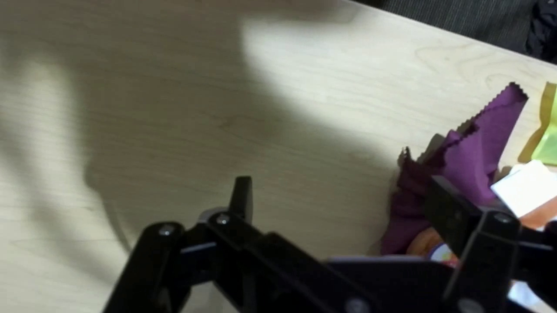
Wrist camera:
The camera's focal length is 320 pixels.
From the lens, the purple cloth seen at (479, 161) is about 9.2 inches away.
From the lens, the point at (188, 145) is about 8.9 inches away.
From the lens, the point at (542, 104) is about 9.4 inches away.
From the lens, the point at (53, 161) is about 8.8 inches away.
